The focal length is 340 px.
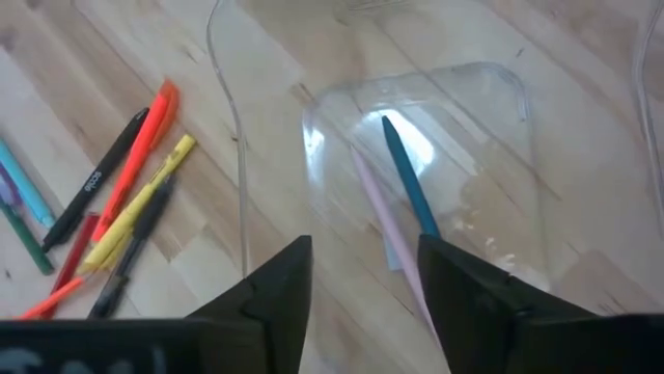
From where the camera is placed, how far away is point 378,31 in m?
0.237

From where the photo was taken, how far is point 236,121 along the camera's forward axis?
25.3 cm

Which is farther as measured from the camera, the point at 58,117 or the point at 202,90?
the point at 58,117

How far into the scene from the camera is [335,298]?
227mm

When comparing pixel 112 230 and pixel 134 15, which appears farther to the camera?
pixel 134 15

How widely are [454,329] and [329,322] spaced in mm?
159

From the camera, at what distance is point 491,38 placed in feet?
0.728

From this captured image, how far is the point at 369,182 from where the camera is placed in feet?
0.752

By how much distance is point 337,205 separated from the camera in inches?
9.14

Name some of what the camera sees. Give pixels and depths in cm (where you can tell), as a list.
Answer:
- teal pen [410,177]: 22.2 cm
- clear tray [415,95]

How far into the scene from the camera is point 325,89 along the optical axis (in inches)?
9.50

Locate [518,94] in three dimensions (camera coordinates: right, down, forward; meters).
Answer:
(0.119, -0.061, 0.216)

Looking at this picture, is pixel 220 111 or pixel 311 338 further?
pixel 220 111

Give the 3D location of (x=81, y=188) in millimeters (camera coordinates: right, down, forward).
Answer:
(-202, -1, 268)

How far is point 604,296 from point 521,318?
0.635ft

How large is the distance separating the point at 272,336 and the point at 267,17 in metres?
0.253

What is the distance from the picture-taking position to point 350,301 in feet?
0.737

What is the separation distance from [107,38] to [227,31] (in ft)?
0.366
